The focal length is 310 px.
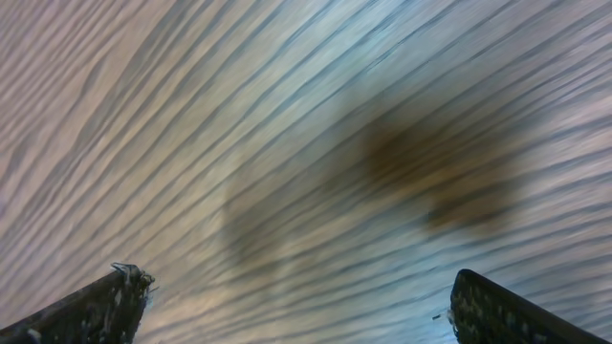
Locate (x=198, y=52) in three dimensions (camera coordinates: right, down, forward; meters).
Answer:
(-0.045, -0.051, 0.132)

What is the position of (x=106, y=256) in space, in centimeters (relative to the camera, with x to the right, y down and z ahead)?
(-10.9, 4.8, 17.1)

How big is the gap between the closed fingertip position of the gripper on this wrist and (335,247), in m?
0.04

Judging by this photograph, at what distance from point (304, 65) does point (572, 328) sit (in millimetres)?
108

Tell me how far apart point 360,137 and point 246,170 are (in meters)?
0.05

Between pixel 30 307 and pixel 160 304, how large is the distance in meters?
0.10

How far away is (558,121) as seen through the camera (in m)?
0.10

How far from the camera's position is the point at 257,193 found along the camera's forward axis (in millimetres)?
137

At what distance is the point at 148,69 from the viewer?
14.1cm

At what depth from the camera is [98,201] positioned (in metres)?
0.17

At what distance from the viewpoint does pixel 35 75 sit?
160 mm

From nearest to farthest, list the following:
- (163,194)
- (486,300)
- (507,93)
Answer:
(486,300)
(507,93)
(163,194)

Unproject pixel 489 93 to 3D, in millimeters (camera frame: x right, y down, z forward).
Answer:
(64, -27, 105)

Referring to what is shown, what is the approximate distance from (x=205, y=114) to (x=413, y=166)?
0.09 m

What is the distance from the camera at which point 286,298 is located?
5.66 inches

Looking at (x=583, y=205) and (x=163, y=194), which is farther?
(x=163, y=194)

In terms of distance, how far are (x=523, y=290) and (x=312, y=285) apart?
0.269ft

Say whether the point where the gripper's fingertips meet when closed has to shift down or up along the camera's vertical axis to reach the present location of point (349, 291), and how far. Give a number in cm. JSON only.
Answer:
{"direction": "down", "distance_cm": 1.8}

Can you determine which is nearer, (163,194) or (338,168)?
(338,168)

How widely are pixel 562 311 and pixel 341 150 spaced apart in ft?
0.33

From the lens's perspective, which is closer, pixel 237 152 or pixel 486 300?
pixel 486 300

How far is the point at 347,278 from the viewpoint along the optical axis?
13.3cm

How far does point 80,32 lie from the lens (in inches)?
5.80

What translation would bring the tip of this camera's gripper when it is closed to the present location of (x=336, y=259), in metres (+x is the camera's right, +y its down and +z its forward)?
(0.014, 0.003, 0.038)

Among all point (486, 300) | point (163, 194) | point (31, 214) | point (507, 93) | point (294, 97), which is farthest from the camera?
point (31, 214)

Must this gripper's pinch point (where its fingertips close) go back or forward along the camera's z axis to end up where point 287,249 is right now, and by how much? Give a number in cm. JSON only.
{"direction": "forward", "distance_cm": 4.4}

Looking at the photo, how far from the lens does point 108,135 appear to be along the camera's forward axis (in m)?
0.15
